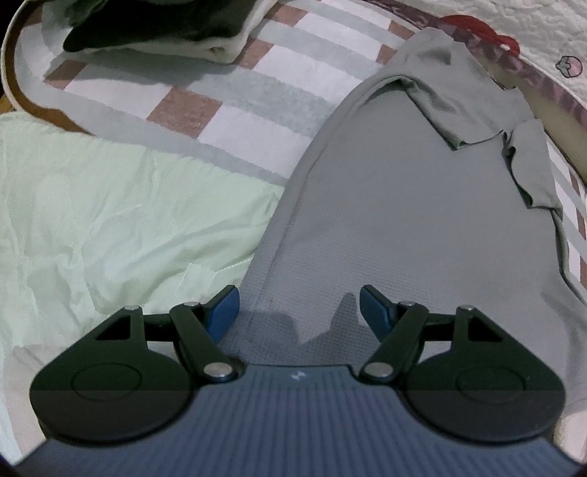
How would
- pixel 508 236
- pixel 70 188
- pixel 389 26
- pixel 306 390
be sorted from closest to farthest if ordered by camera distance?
pixel 306 390 < pixel 70 188 < pixel 508 236 < pixel 389 26

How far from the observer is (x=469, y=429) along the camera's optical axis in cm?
3.5

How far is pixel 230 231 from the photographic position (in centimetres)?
21.1

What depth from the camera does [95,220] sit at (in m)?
0.18

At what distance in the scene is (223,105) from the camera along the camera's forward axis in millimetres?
265

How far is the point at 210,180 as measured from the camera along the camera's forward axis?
8.89 inches

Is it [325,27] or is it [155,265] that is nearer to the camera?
[155,265]

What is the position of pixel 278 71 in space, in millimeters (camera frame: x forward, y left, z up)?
(296, 22, 188)

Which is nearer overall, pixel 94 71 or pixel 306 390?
pixel 306 390

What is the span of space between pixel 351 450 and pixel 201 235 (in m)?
0.19

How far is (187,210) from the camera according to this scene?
8.25 inches

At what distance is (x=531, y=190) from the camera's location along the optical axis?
1.083 feet

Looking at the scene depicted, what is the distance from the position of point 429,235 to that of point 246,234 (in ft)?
0.62

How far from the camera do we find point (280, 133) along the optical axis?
0.27m

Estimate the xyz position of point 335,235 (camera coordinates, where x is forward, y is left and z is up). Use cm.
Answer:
(24.3, -3.5, -0.8)

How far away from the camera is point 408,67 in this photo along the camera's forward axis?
13.51 inches

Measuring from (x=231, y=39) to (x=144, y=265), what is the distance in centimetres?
24.9

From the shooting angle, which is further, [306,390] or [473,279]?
[473,279]

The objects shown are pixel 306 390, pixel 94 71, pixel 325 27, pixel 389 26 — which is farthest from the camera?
pixel 389 26

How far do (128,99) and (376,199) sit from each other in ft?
0.97

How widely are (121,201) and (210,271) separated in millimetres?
98

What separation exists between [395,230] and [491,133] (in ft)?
0.96

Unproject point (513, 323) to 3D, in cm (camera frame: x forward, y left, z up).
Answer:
(25.8, -28.4, -12.8)
